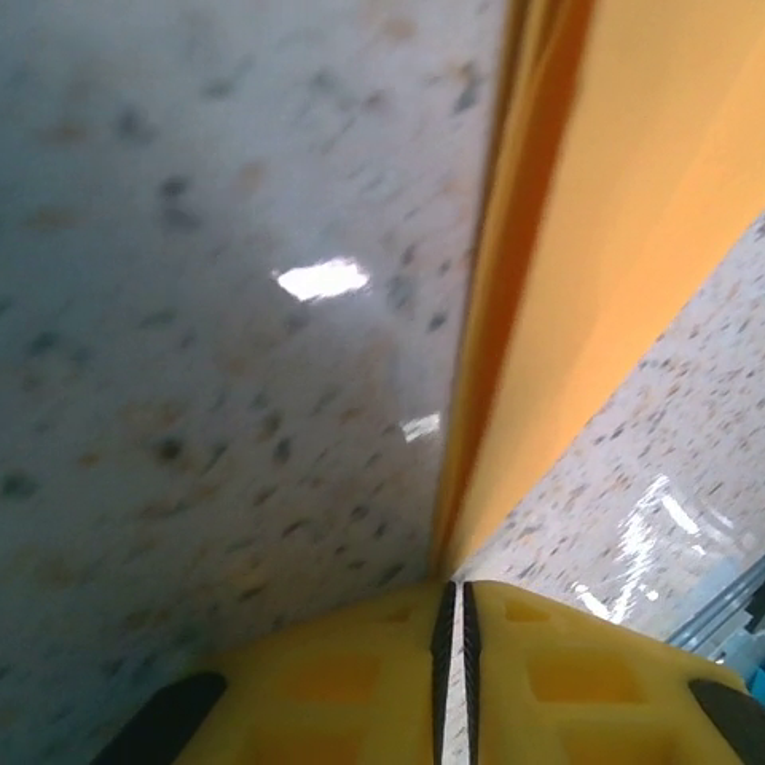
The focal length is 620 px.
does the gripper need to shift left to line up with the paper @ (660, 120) nope
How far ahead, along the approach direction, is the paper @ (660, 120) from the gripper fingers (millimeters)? about 5 millimeters
